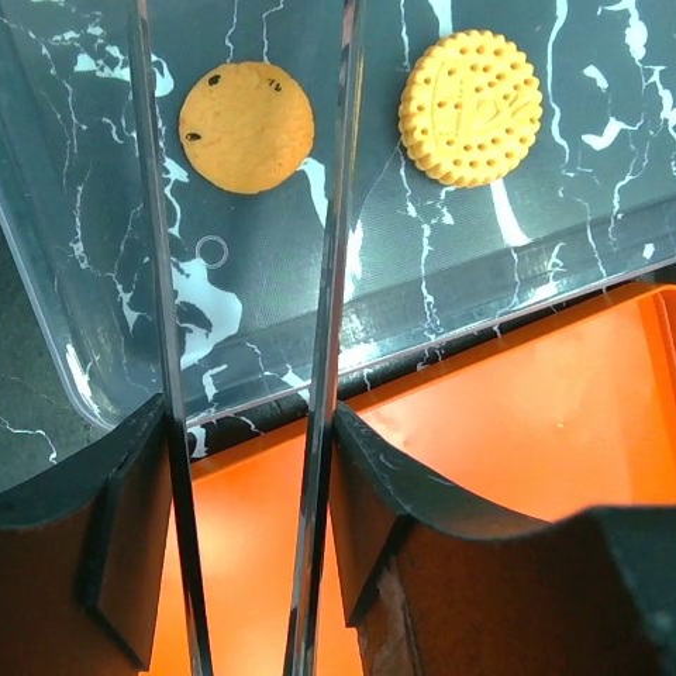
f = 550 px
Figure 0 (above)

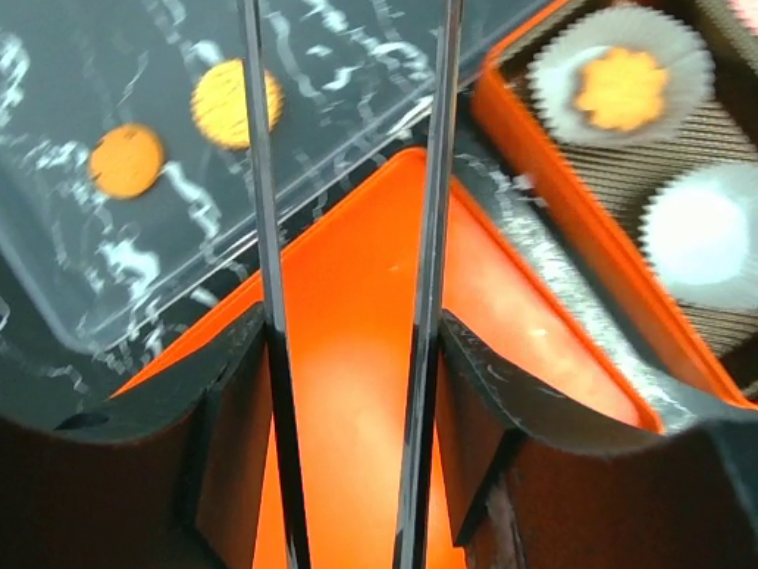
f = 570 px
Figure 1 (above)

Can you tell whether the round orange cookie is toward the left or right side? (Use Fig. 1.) left
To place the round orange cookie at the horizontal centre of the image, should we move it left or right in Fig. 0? left
